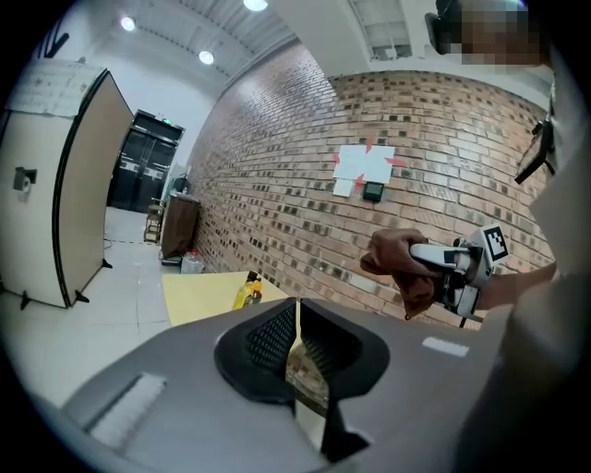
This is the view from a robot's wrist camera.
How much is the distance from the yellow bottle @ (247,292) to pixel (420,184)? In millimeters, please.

Approximately 848 mm.

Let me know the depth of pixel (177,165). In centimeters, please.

Its depth is about 314.9 cm.

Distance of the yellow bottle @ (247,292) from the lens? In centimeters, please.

Roughly 46.6 cm from the viewpoint.

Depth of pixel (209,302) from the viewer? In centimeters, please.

Pixel (209,302) sits about 50.1 cm away.

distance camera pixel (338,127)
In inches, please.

Roughly 29.3 in from the viewpoint.

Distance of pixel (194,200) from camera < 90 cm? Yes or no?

no

